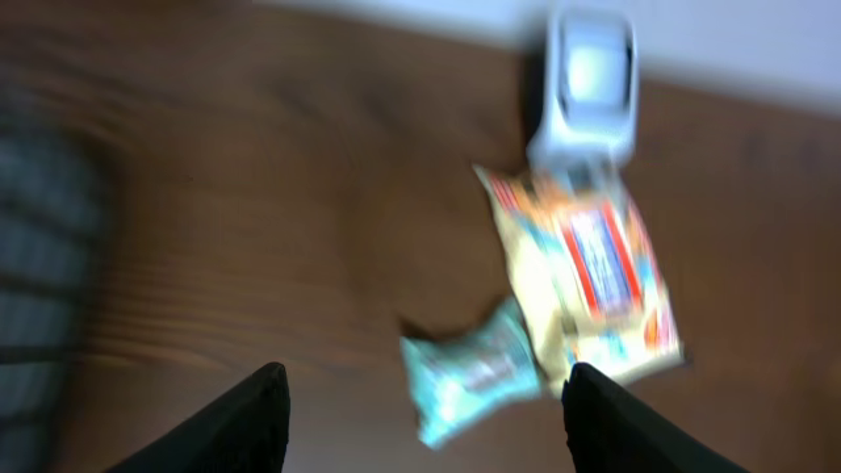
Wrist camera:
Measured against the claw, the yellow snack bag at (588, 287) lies right.
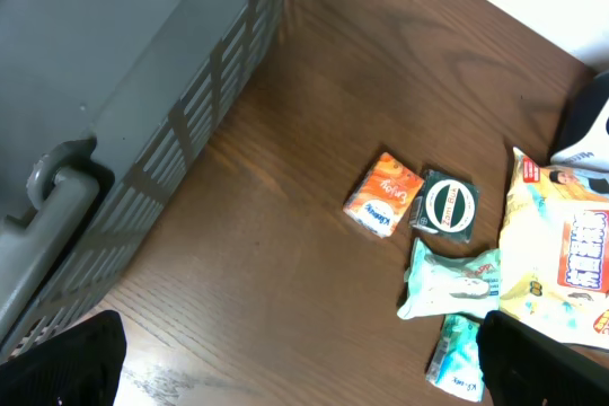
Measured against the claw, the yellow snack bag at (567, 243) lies right.
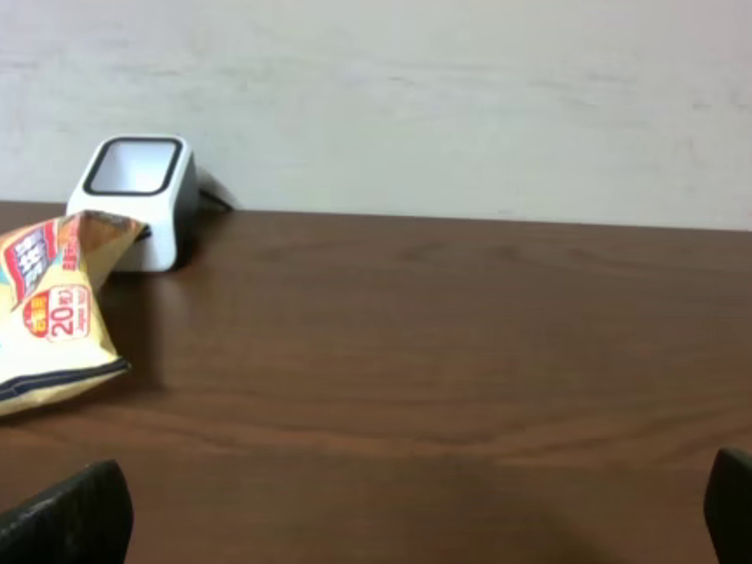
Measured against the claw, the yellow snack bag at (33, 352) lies left.
